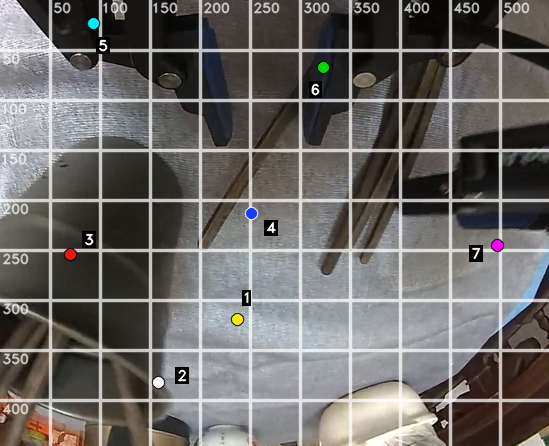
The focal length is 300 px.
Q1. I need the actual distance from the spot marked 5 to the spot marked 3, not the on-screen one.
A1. 0.059 metres

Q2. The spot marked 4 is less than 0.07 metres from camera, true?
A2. no

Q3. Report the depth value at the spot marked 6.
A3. 0.076 metres

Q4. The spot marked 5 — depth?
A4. 0.053 metres

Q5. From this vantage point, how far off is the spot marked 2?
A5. 0.065 metres

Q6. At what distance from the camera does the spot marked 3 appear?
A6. 0.060 metres

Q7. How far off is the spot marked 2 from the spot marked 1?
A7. 0.146 metres

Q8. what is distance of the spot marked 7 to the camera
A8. 0.219 metres

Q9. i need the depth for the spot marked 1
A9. 0.208 metres

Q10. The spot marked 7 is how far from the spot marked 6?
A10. 0.249 metres

